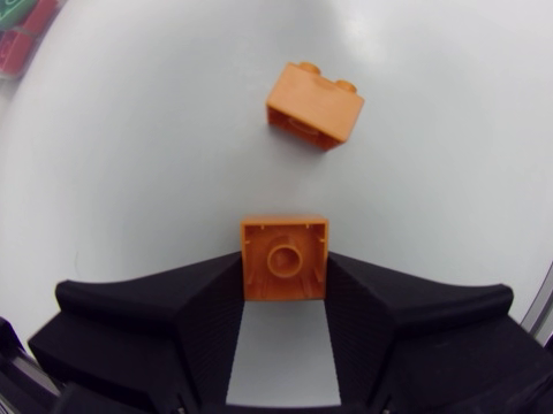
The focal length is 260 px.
Q: Depth estimate for the orange brick seen at x=285, y=255, please. Report lengths in millimetres. Format: JSON
A: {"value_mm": 98}
Q: Is the point at x=309, y=329 more distant from the camera than 80 mm? Format: JSON
A: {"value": true}
Q: Along the viewing direction, how far away is the point at x=191, y=235? Report lengths in millimetres. Format: JSON
A: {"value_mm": 121}
Q: depth from camera for the point at x=130, y=89
Report lengths in millimetres. Format: JSON
A: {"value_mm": 113}
Q: Tell me how far into the scene the point at x=395, y=53 sits, measured from the camera. Report lengths in millimetres. Format: JSON
A: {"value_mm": 111}
